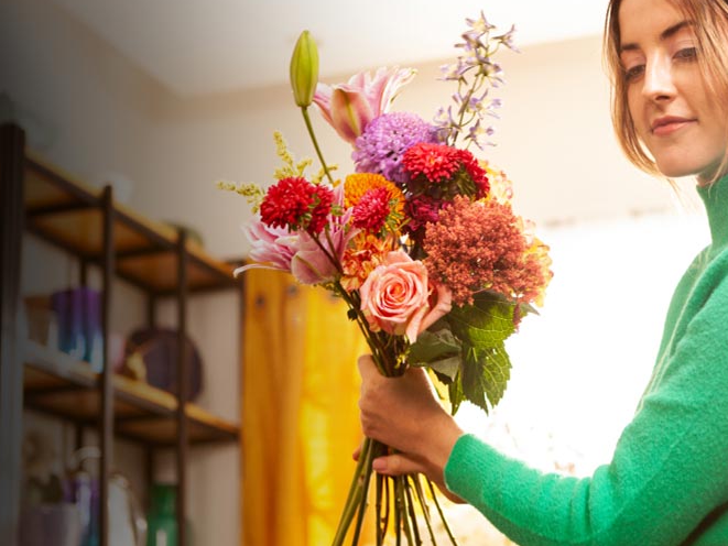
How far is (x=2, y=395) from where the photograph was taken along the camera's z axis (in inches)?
98.2

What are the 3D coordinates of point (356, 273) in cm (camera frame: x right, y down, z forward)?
(-1, 0, 121)

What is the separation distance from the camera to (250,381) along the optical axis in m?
3.63

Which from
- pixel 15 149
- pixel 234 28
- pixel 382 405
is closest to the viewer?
pixel 382 405

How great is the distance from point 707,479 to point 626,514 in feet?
0.21

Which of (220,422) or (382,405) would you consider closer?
(382,405)

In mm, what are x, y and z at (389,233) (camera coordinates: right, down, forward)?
(21, -33, 1213)

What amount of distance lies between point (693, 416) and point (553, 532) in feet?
0.45

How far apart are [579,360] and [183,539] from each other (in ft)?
3.31

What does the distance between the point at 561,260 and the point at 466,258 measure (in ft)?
7.19

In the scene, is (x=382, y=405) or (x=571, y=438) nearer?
(x=382, y=405)

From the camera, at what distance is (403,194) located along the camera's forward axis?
1.22 meters

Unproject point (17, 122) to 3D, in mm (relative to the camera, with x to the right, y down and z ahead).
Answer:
(-651, -284, 2604)

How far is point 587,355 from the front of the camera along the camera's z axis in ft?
10.6

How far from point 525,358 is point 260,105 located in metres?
0.88

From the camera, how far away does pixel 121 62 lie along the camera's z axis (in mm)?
3072

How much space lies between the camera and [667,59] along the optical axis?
48.7 inches

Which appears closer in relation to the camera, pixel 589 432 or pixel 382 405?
pixel 382 405

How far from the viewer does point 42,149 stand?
8.90 feet

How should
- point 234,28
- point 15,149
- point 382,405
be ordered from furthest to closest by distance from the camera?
point 234,28 → point 15,149 → point 382,405

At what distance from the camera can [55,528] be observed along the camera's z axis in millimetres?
2687

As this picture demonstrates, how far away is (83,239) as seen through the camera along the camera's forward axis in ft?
10.2

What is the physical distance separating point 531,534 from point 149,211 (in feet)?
7.83
